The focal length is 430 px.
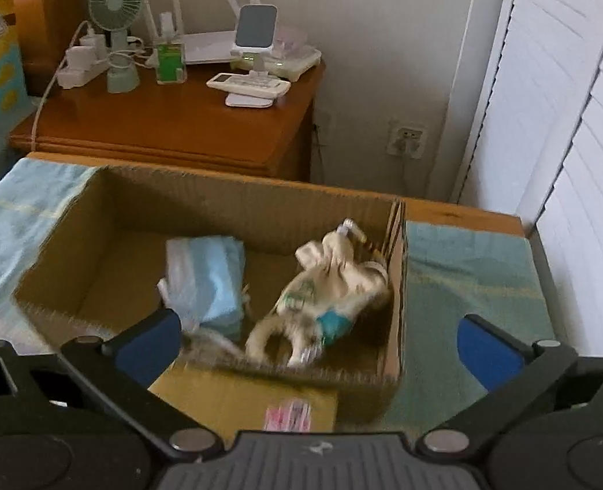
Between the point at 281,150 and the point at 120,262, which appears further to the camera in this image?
the point at 281,150

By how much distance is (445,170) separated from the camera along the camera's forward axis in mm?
937

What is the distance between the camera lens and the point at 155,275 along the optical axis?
30.8 centimetres

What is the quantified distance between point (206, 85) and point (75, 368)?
698 millimetres

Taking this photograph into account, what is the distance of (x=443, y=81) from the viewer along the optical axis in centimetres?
81.3

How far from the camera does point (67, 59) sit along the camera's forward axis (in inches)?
27.05

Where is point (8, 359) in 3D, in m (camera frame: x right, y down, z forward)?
(-0.060, 0.024, 0.072)

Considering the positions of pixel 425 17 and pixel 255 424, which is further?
pixel 425 17

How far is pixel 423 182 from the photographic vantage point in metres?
0.991

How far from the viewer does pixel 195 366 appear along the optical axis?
0.204 meters

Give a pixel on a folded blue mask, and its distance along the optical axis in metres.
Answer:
[209, 276], 0.277 metres

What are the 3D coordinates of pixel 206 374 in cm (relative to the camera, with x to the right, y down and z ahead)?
(-4.7, 6.3, 20.1)

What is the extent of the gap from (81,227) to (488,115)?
0.725m

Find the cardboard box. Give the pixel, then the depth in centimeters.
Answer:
[63,247], 26.2 centimeters

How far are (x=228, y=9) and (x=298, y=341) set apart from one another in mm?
779

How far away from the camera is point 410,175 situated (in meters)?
0.988

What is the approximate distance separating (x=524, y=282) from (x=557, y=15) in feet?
1.174

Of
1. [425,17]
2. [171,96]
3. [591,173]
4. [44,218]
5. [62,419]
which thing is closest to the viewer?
[62,419]

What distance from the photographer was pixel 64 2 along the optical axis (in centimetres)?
67.2
